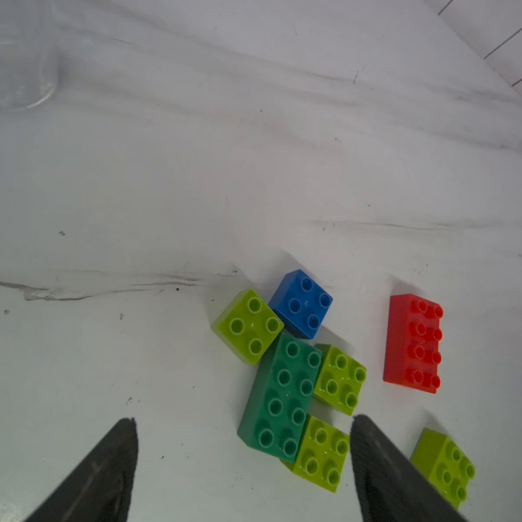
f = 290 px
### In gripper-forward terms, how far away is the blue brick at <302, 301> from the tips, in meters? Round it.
~0.10 meters

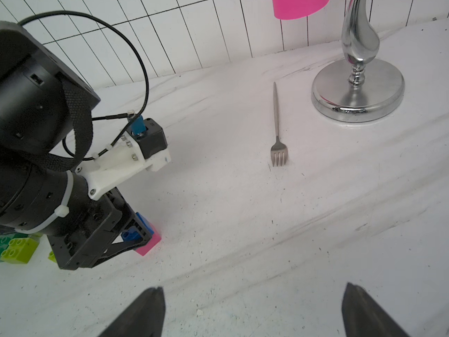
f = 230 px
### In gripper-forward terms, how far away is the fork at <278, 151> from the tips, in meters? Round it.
~0.28 meters

